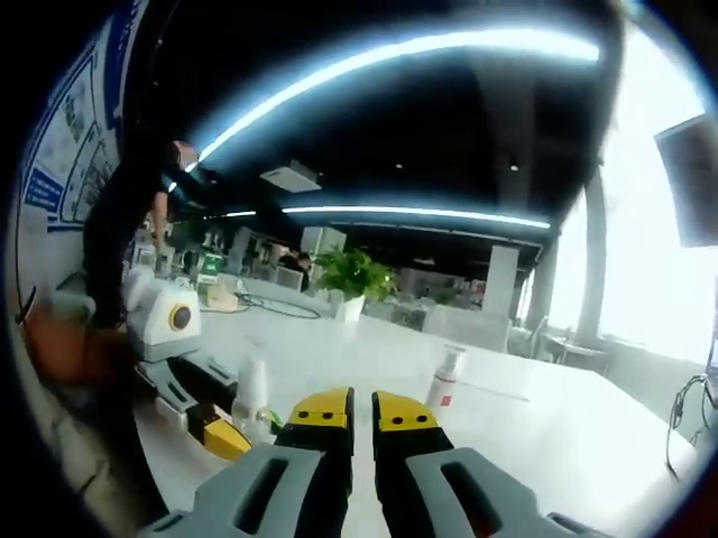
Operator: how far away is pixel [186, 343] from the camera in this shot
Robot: 177mm or so.
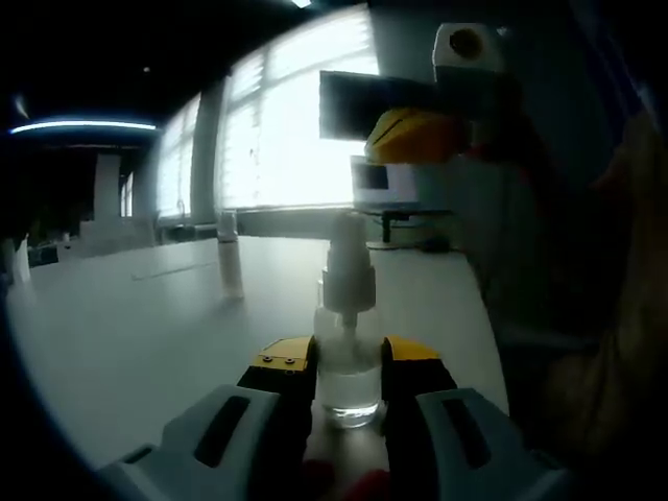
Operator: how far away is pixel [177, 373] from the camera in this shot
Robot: 115mm or so.
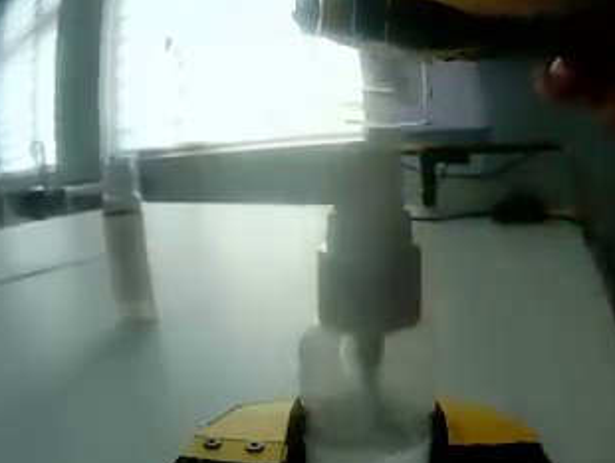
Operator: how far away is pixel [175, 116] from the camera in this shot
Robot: 1829mm or so.
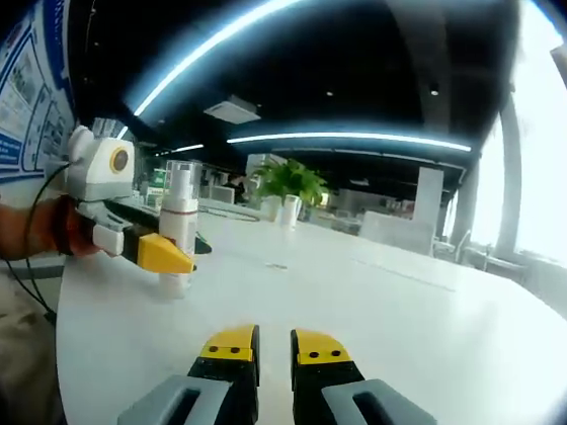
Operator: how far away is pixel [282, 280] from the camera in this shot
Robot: 304mm or so.
